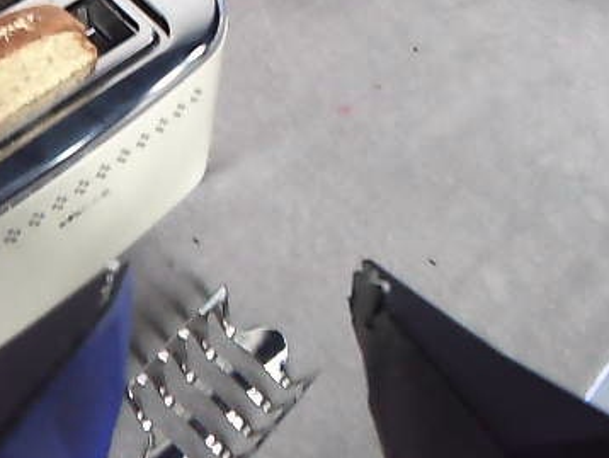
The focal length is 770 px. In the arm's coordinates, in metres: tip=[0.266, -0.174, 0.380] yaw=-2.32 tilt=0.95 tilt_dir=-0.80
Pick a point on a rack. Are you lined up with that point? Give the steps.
Rack: at (210, 395)
Going straight down, the gripper lands: below the image
Gap right in the image ≈ 0.002 m
Gap up in the image ≈ 0.080 m
Image right, in the arm's axes = (cos(yaw), sin(yaw)) = (cos(-2.32), sin(-2.32)) = (-0.681, -0.732)
Image up, in the arm's axes = (-sin(yaw), cos(yaw)) = (0.732, -0.681)
Move = gap right × image right + gap up × image up = 0.002 × (-0.681, -0.732) + 0.080 × (0.732, -0.681) = (0.057, -0.056) m
Target = tip + move = (0.266, -0.174) + (0.057, -0.056) = (0.323, -0.230) m
Distance to move = √(0.057² + (-0.056)²) = 0.080 m
Lined up (within 0.02 m)? 0.080 ≥ 0.02, so no
